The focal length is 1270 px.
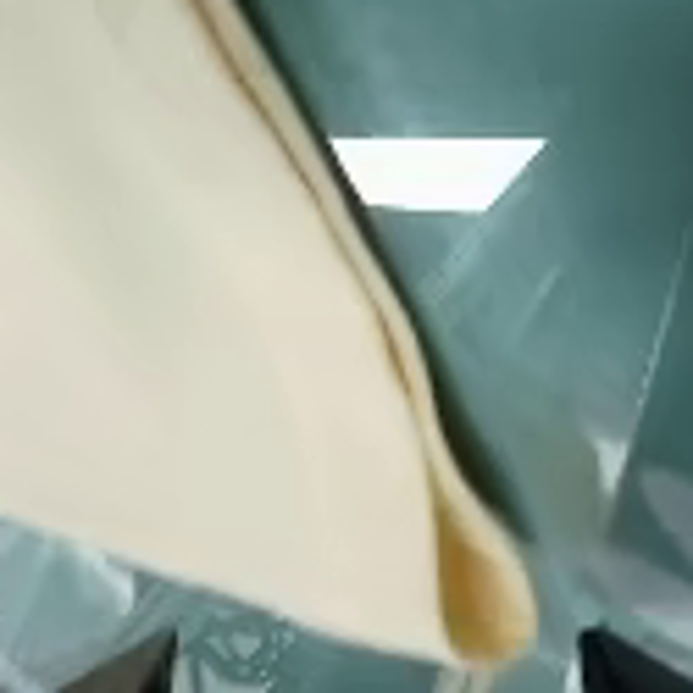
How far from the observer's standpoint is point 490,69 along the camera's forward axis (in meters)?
0.128

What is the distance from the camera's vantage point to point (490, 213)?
0.145 m

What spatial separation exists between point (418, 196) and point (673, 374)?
0.036 meters

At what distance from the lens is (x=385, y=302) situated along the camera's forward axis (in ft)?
0.530

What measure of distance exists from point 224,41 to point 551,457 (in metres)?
0.071

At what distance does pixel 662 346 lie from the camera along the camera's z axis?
0.144 m

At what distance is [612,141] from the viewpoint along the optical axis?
12.6 centimetres

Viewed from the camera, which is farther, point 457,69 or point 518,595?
point 518,595

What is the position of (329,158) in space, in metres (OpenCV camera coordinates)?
(-0.002, -0.023, 0.155)

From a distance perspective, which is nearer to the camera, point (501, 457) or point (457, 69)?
point (457, 69)

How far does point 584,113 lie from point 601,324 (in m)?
0.031

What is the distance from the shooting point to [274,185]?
156mm

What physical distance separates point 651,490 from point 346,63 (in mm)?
68

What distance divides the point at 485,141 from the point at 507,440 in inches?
2.13

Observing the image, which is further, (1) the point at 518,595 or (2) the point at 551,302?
(1) the point at 518,595

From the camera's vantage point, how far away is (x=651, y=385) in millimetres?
149

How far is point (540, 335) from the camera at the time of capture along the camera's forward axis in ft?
0.510

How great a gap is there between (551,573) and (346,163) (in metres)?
0.079

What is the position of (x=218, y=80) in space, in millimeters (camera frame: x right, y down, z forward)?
(-15, -30, 148)

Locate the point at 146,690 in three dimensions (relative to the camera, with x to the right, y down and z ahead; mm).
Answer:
(-27, 46, 170)

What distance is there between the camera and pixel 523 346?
0.159 metres
